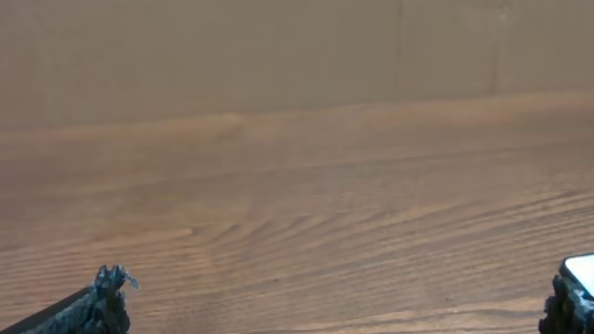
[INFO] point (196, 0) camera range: 56 centimetres
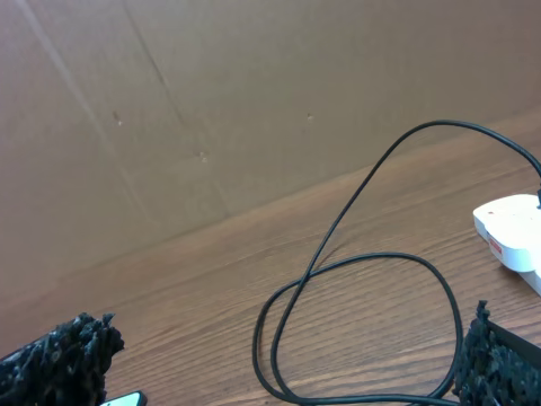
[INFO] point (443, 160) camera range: 53 centimetres
